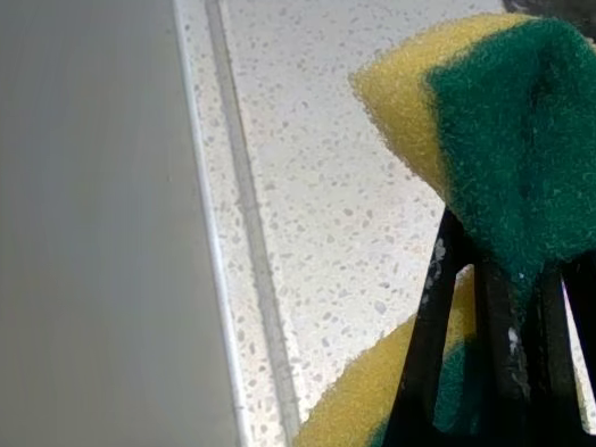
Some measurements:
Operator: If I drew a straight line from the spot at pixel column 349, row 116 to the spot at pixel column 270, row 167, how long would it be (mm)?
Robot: about 49 millimeters
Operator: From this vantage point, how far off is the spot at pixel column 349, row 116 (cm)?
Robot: about 38.6 centimeters
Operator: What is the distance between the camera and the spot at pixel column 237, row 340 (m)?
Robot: about 0.290 meters
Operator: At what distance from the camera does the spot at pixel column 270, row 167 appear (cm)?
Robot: about 37.9 centimeters
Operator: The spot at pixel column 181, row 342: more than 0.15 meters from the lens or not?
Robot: yes
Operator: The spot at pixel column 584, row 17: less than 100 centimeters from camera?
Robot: yes
